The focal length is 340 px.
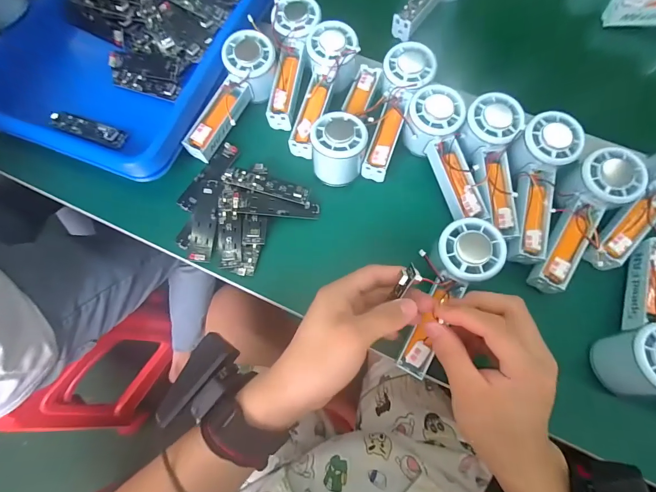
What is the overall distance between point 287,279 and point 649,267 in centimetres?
35.4

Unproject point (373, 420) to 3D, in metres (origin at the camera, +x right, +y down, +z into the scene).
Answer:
(0.066, 0.251, 0.492)

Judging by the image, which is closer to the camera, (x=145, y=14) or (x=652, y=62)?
(x=145, y=14)

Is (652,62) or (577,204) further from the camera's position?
(652,62)

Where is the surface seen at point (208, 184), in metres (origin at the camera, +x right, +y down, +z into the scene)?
(-0.132, -0.069, 0.379)

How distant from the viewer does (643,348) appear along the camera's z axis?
277 millimetres

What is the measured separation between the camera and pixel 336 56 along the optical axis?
379 millimetres

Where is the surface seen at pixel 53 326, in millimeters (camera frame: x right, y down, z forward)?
(-424, 125, 528)

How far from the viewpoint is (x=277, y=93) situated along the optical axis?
0.40 meters

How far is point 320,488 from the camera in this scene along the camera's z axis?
16.30 inches

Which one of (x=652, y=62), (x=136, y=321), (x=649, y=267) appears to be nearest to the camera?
(x=649, y=267)

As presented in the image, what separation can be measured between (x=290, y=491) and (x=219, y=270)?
277 mm

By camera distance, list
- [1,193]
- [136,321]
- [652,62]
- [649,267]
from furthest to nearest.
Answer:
1. [136,321]
2. [1,193]
3. [652,62]
4. [649,267]

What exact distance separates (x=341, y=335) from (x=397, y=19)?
16.69 inches

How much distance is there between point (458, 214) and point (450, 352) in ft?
0.51

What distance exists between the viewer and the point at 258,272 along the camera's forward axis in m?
0.36

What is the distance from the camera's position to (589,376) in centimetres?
33.2

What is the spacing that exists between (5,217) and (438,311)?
0.71m

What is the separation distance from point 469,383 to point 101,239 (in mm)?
622

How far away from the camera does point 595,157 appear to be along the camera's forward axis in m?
0.34

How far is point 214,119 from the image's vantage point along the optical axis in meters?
0.39

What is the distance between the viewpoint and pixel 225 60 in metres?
0.38
